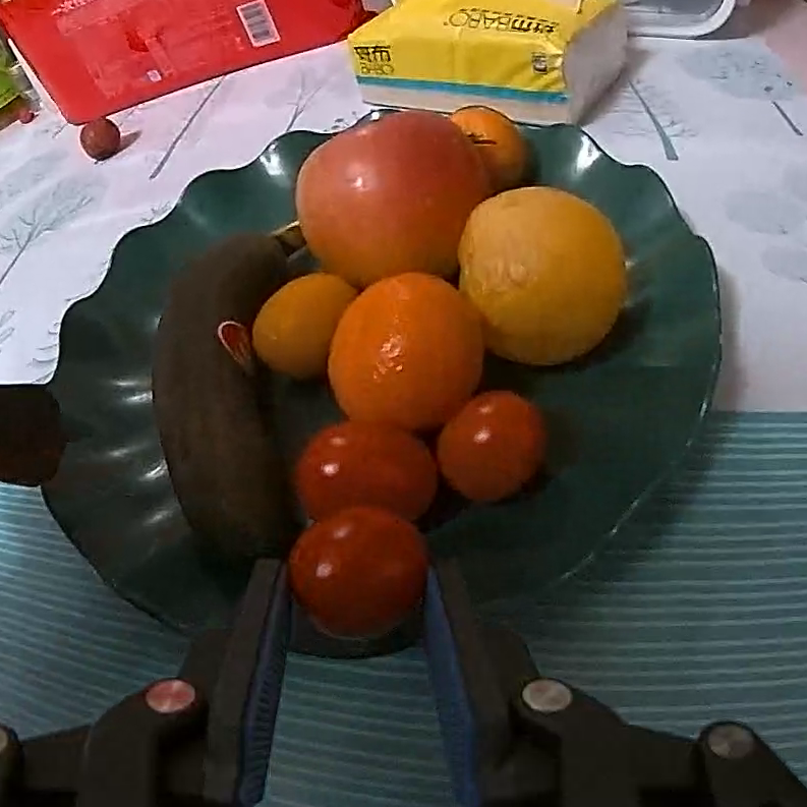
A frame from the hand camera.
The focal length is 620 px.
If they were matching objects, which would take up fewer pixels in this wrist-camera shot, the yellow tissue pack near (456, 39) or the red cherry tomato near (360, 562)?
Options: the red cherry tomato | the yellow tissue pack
the yellow tissue pack
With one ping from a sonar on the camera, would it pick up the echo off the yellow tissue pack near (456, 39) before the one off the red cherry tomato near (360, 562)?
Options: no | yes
no
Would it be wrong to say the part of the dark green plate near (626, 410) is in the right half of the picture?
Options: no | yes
no
